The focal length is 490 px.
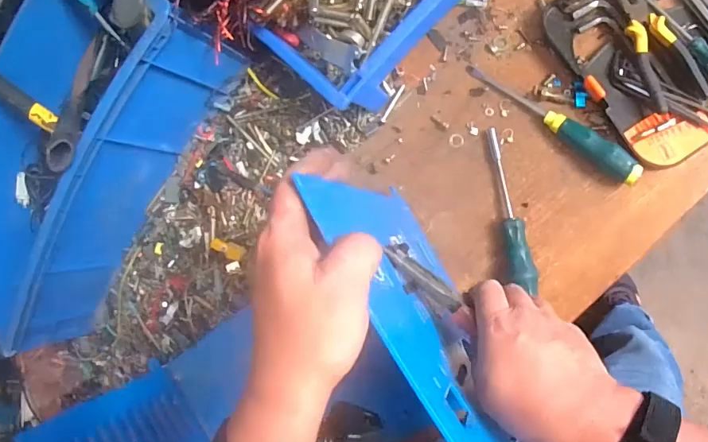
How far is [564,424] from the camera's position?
23.0 centimetres

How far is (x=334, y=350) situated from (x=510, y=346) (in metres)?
0.110

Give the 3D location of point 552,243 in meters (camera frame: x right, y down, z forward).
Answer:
(0.197, 0.020, 0.459)

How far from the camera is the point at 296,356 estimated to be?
22.0 cm

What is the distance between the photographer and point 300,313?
8.63 inches

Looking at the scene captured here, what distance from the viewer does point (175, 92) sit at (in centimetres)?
49.9

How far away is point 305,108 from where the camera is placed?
0.537m

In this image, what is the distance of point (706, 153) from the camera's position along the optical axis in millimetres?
396

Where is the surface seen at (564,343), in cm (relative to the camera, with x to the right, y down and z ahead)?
(12.5, 7.3, 26.6)

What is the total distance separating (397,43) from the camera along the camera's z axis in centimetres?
43.3

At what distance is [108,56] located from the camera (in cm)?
65.1

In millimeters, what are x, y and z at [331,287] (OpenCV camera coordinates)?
(-10, 30, 222)

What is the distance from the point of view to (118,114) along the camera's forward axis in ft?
1.453
